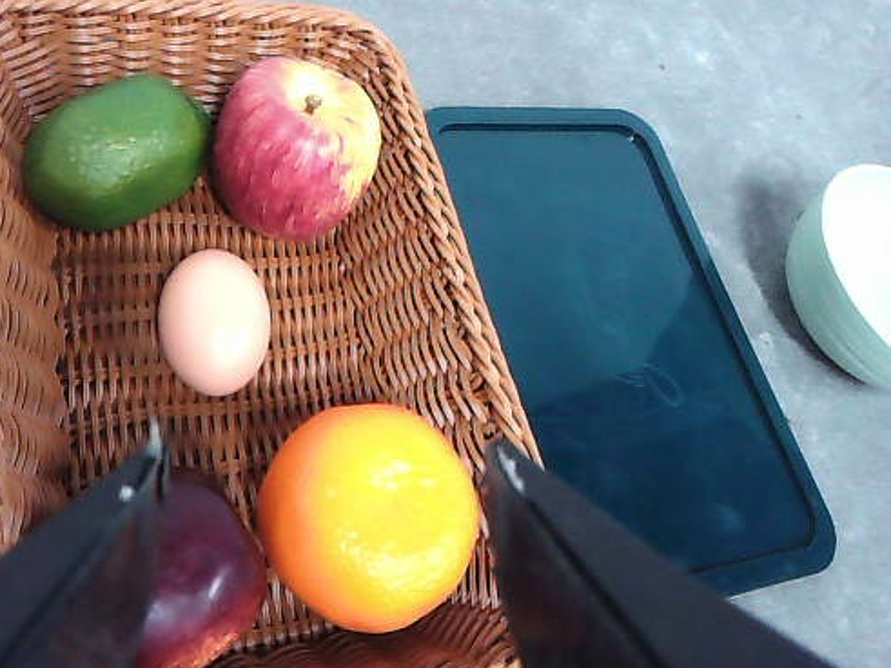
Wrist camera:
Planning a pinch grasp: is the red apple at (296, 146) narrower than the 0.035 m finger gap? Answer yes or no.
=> no
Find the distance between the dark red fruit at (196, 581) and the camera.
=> 0.248 m
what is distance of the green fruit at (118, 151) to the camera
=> 0.319 m
